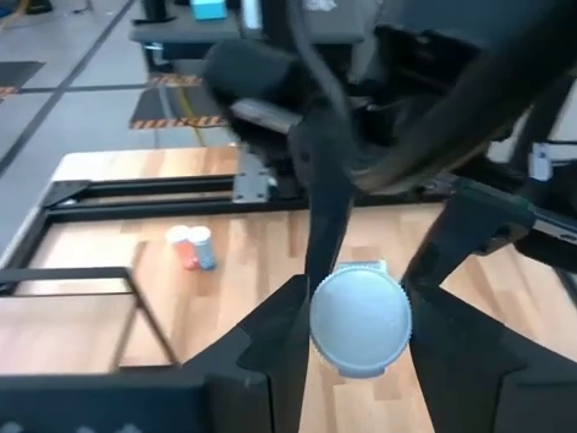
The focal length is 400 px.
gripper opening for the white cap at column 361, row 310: 25 mm
